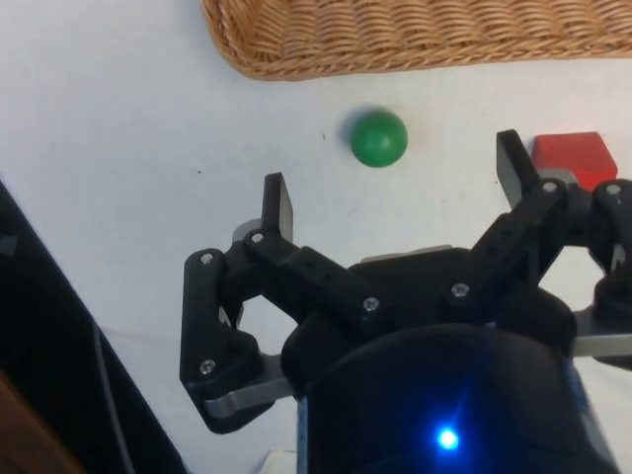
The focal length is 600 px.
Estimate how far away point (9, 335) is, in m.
1.740
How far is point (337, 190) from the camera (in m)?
0.527
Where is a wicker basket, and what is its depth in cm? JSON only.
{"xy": [297, 50], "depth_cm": 38.0}
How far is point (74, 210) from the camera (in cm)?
55.3
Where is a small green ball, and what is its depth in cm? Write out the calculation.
Pixel: (377, 136)
Edge pixels: (351, 139), (407, 139)
Size in pixels = 407 − 351 = 56 px
Actual size ≈ 4.2 cm
Distance from the camera = focal length × actual size / size in pixels = 600 × 4.2 / 56 = 45.0 cm
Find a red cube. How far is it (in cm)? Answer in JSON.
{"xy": [578, 159], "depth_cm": 45.7}
